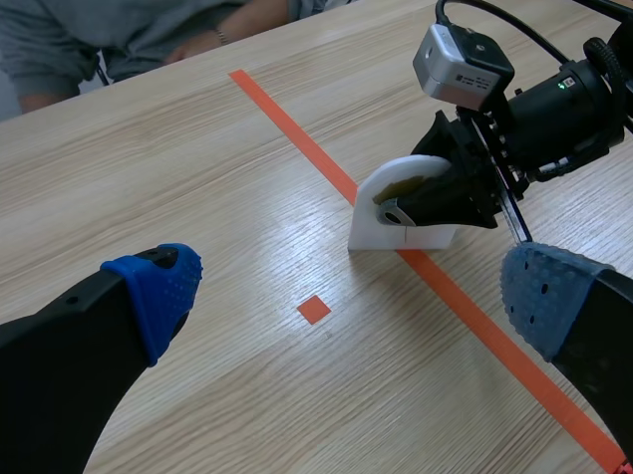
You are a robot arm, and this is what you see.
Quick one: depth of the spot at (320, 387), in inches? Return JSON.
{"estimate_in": 11}
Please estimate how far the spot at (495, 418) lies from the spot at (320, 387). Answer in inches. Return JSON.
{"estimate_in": 5}
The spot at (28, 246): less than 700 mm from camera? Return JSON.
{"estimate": true}
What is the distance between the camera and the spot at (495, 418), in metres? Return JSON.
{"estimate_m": 0.27}
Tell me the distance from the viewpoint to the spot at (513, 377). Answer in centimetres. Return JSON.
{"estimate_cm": 28}
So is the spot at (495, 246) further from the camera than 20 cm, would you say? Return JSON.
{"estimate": true}
